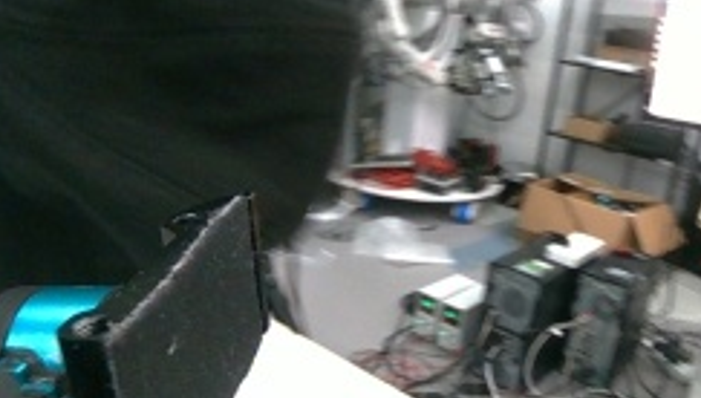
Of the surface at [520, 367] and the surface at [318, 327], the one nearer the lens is the surface at [520, 367].
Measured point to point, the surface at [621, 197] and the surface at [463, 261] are 0.86 m apart.
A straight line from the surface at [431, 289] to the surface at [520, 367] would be 0.41 m long.
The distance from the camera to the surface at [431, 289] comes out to 2.01 m.
